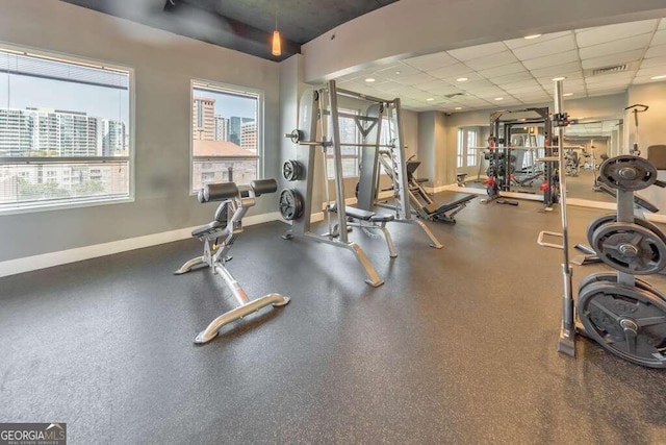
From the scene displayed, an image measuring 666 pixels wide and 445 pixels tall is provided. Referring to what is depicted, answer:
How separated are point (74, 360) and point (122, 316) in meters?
0.55

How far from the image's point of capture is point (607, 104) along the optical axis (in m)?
7.18

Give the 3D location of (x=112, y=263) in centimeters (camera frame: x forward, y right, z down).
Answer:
(362, -254, 47)

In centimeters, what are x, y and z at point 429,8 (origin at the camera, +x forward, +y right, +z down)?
(339, 104, -230)

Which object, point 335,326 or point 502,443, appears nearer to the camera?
point 502,443

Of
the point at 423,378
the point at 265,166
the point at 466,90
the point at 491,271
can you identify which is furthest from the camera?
the point at 466,90

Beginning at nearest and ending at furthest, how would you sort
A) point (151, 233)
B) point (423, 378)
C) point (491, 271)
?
point (423, 378)
point (491, 271)
point (151, 233)

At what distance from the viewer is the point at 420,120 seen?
10.0m

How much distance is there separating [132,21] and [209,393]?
14.7 feet

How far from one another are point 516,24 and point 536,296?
2.51 m

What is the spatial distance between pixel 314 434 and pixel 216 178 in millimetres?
4332

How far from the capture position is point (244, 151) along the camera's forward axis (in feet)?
17.4

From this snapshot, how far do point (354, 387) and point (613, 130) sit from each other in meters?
15.0

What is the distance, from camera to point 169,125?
4301 mm

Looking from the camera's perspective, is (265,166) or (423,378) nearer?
(423,378)

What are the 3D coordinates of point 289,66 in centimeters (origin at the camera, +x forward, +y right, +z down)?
(531, -73, -264)

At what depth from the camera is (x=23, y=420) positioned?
1.45 meters

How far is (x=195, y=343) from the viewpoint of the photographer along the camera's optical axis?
6.82 ft

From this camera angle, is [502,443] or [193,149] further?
[193,149]

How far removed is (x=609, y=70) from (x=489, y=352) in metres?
5.66

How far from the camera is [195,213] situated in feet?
15.5

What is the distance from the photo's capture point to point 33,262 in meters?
3.39

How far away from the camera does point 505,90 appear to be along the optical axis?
6.60 meters
